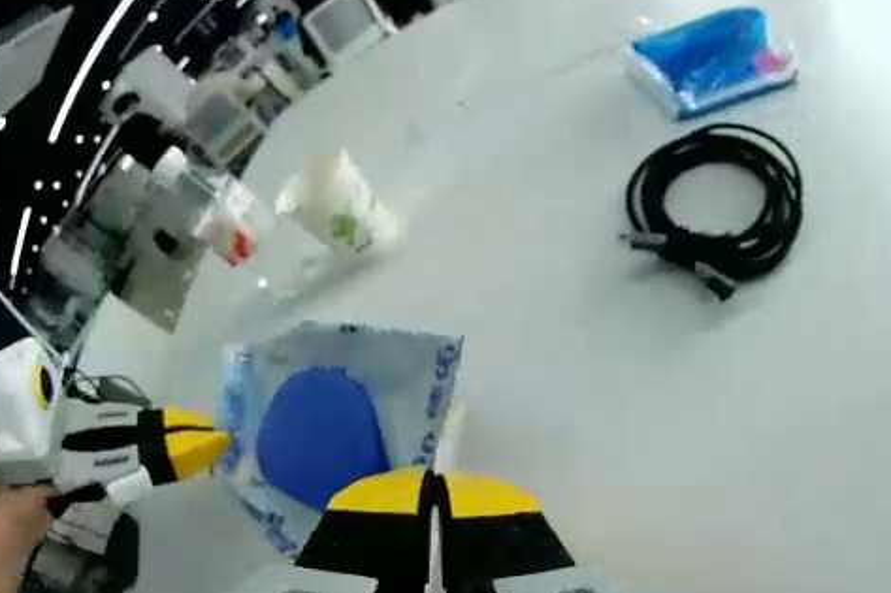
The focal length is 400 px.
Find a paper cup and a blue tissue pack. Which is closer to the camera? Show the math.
Paper cup: at (330, 200), depth ≈ 26.8 cm
Blue tissue pack: at (714, 61), depth ≈ 20.5 cm
Depths: 20.5 < 26.8
Closer to the camera: blue tissue pack
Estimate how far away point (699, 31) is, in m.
0.20
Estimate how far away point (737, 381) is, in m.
0.13
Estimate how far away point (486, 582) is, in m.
0.06
